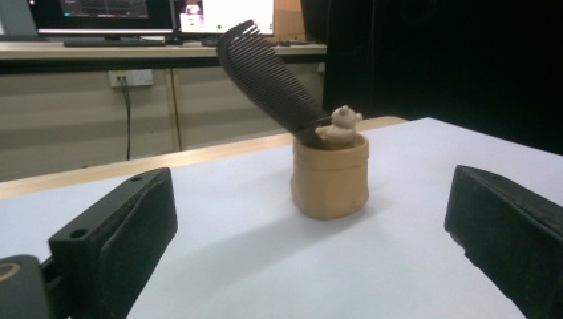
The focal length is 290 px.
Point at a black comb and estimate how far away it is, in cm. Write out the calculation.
Pixel: (259, 72)
Opposite edges: (257, 104), (293, 75)
Apparent span = √((293 - 257)² + (104 - 75)²) = 46 px
True span ≈ 3.7 cm
Distance from the camera = focal length × true span / apparent span = 290 × 3.7 / 46 = 23.3 cm
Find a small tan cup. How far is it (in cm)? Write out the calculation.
Pixel: (329, 180)
Opposite edges: (292, 176), (367, 176)
Apparent span = 367 - 292 = 75 px
True span ≈ 7.5 cm
Distance from the camera = focal length × true span / apparent span = 290 × 7.5 / 75 = 29.0 cm
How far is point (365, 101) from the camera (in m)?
1.57
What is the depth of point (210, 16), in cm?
161.4
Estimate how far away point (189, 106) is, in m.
1.46
